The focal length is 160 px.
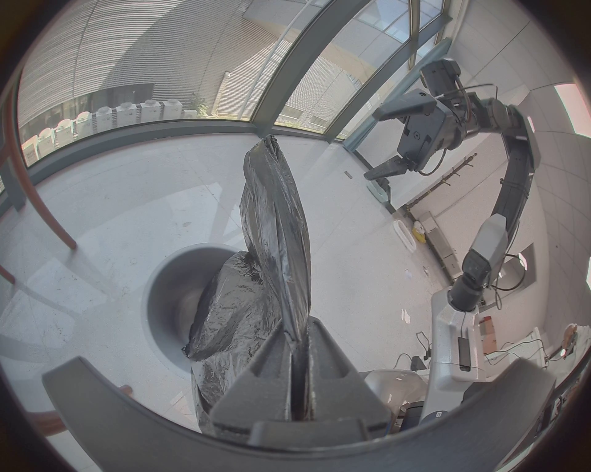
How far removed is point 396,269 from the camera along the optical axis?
4.018ft

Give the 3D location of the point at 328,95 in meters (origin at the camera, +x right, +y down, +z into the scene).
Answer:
(0.360, -1.506, 1.339)

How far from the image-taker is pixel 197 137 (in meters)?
0.742

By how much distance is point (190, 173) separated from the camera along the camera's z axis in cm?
62.3

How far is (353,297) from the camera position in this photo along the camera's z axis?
2.508 ft

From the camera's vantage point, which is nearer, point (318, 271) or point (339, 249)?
point (318, 271)

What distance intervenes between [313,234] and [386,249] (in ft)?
2.817

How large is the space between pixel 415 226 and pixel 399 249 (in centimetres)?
155.9

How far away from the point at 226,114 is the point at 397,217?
2.490m

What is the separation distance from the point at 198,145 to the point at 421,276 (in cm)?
240.5

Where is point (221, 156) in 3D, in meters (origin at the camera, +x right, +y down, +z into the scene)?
(-0.406, -0.443, 0.786)

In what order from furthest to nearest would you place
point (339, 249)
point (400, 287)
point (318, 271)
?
point (400, 287) → point (339, 249) → point (318, 271)

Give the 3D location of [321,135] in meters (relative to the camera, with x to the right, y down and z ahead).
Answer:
(0.372, -1.424, 2.013)

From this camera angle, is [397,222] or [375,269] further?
[397,222]

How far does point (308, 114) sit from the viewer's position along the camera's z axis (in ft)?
4.746

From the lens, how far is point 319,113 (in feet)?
5.096

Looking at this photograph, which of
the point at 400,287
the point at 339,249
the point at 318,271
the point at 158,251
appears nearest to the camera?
the point at 158,251

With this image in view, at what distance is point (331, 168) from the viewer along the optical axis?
1.611 metres

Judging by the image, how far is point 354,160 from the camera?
2.509m

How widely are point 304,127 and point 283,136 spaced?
1.462ft

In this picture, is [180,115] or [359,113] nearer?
[180,115]

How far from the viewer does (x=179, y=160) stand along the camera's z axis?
62.3 cm

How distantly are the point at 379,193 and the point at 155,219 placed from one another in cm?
228.4
